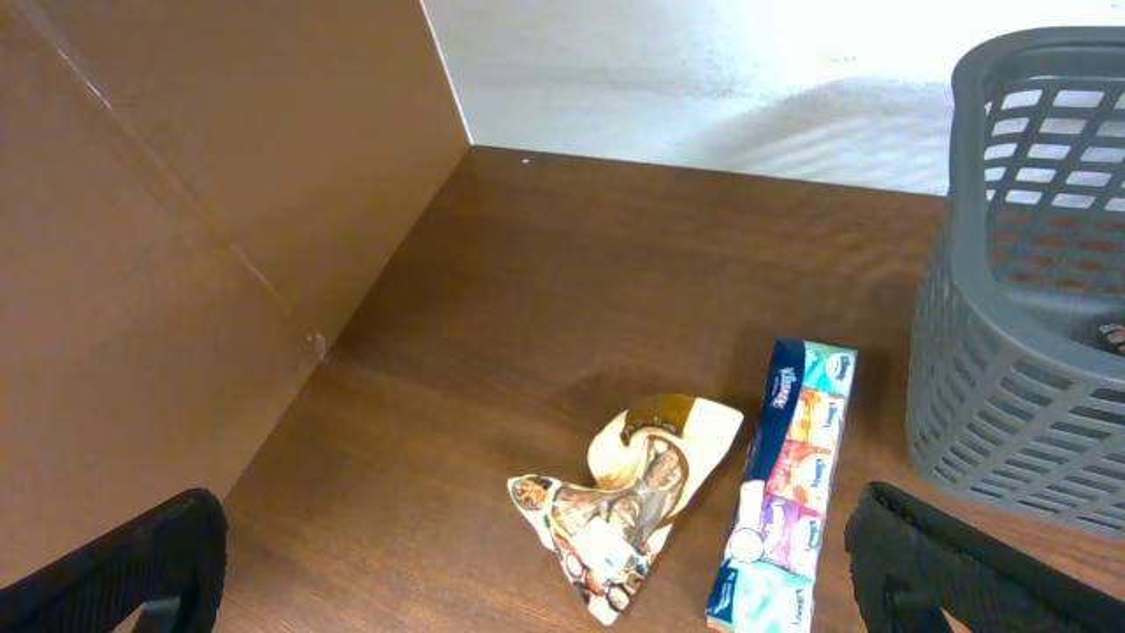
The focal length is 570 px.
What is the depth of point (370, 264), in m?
0.761
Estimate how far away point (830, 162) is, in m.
0.715
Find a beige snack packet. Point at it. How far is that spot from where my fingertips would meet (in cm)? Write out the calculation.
Where the fingertips would meet: pixel (558, 520), depth ≈ 9.5 cm
Beige snack packet: pixel (658, 449), depth ≈ 51.8 cm
Forward = object depth - fingertip depth = 51.8 - 9.5 = 42.3 cm
Right of the fingertips ≈ 8.6 cm
Down from the fingertips ≈ 8.5 cm
Total distance = √(forward² + right² + down²) = √(42.3² + 8.6² + 8.5²) = 44.0 cm
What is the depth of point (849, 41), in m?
0.592
